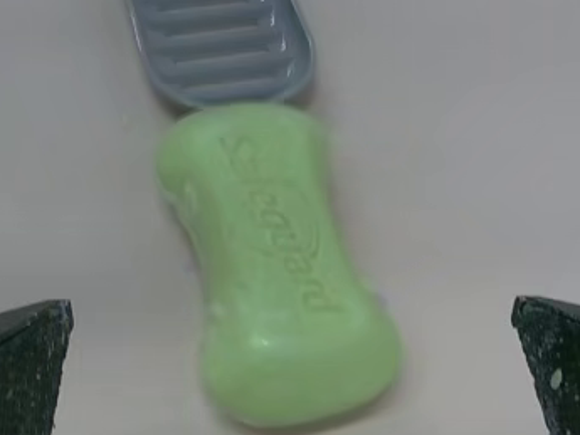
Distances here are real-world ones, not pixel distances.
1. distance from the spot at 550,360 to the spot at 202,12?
approx 6.7 inches
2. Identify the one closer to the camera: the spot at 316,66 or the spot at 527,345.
The nearer one is the spot at 527,345.
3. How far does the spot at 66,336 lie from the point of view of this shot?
Around 4.0 inches.
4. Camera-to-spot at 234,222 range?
About 6.5 inches from the camera.
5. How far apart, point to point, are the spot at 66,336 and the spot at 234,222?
roughly 2.8 inches
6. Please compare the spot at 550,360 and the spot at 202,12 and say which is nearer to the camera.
The spot at 550,360 is closer.
